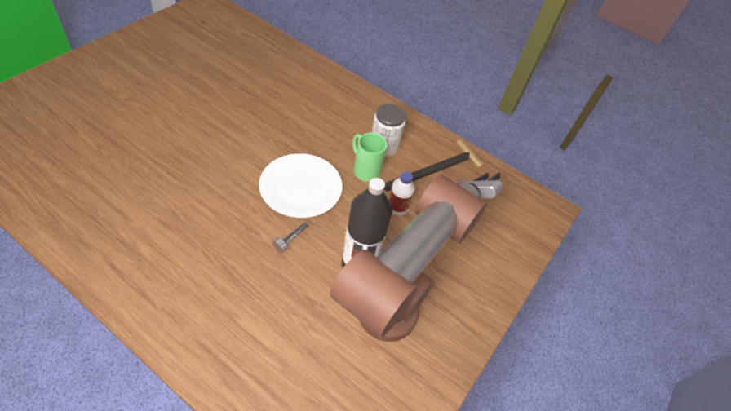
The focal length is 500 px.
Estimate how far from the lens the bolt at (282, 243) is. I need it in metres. It's about 1.19m away.
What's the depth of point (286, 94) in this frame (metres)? Roughly 1.57m from the viewpoint.
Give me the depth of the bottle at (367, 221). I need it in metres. Its depth is about 1.01m.
